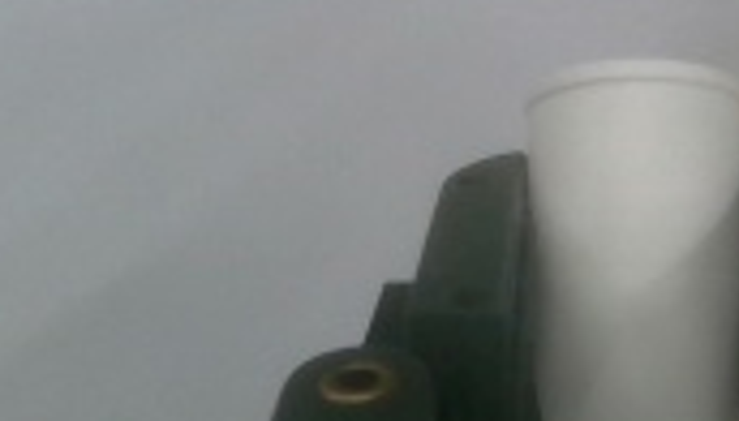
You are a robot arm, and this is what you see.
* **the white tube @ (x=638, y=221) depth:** 0.091 m.
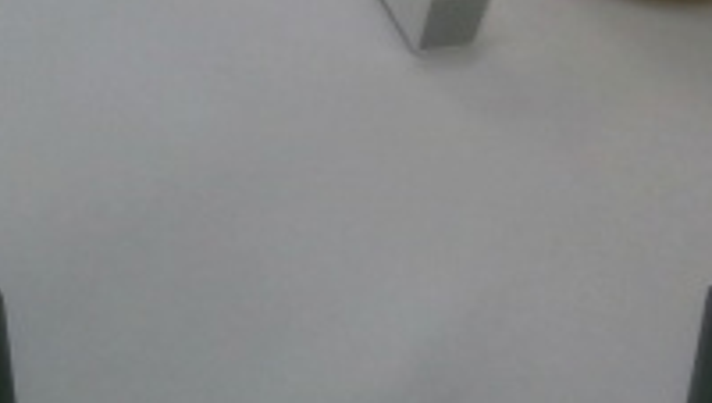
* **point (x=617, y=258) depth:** 0.176 m.
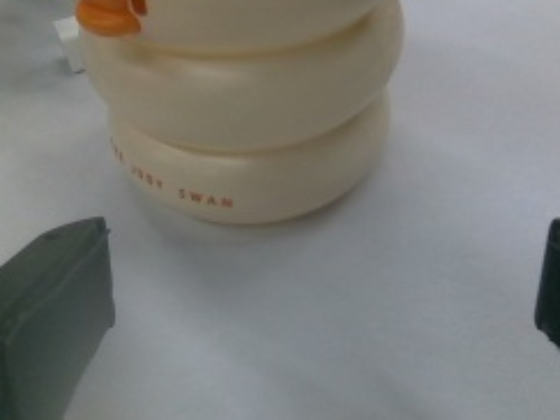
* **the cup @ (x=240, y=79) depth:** 0.124 m.
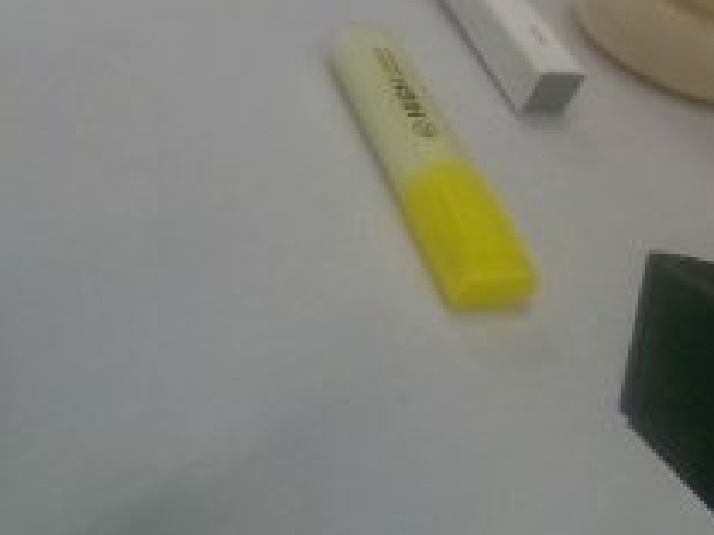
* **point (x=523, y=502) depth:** 0.166 m.
